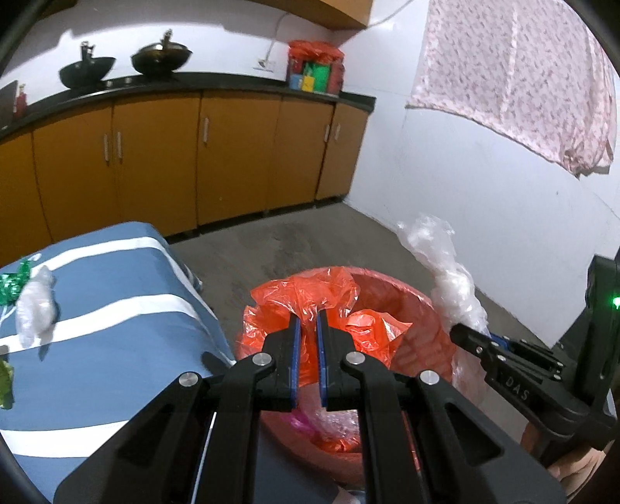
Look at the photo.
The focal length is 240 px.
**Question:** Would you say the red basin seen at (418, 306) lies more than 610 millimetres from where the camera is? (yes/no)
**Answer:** No.

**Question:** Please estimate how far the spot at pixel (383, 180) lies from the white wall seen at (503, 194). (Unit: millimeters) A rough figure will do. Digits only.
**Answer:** 817

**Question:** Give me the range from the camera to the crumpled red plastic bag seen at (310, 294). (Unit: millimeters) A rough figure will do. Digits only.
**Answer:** 131

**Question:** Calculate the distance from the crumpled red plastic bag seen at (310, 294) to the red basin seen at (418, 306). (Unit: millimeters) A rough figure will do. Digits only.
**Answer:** 258

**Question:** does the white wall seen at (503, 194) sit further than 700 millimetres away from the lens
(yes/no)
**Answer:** Yes.

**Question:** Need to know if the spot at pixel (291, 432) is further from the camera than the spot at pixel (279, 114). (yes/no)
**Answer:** No.

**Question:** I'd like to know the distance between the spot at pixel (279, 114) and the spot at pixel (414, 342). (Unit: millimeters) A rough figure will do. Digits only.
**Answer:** 1129

